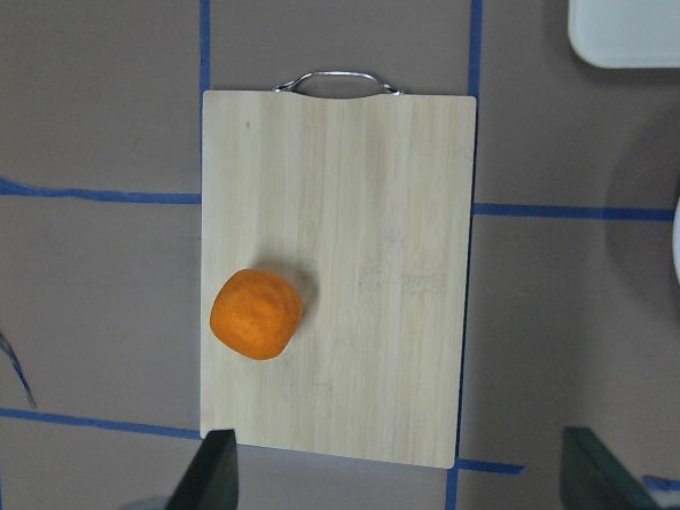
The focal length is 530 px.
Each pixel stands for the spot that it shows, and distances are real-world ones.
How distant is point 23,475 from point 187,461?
0.189 metres

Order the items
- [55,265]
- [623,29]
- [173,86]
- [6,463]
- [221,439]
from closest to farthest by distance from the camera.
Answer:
[221,439], [623,29], [173,86], [55,265], [6,463]

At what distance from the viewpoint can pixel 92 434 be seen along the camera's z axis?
55.3cm

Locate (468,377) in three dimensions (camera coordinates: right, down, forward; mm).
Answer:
(116, 111, 479)

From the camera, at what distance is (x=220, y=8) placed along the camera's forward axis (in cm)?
48.0

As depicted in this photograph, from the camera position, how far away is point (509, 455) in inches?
18.91

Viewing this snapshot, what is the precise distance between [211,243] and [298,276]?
87mm

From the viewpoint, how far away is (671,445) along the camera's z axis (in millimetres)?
455

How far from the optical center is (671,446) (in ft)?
1.494

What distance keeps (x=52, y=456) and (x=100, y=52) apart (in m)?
0.414

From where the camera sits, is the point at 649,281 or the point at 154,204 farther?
the point at 154,204

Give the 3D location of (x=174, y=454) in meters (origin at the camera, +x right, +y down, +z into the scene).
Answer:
(-0.166, 0.200, 0.539)

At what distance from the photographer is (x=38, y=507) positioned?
0.574m

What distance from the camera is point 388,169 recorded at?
1.518 ft

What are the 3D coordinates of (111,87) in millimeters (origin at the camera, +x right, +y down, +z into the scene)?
(-215, -158, 506)

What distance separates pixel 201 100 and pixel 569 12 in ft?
1.072

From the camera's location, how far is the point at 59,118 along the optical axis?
519mm

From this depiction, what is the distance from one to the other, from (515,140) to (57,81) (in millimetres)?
431

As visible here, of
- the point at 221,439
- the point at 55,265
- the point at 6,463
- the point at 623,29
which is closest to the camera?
the point at 221,439

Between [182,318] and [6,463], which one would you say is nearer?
[182,318]

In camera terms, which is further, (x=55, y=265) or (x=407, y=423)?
(x=55, y=265)

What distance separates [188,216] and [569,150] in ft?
1.136

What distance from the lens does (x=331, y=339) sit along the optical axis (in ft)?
1.603
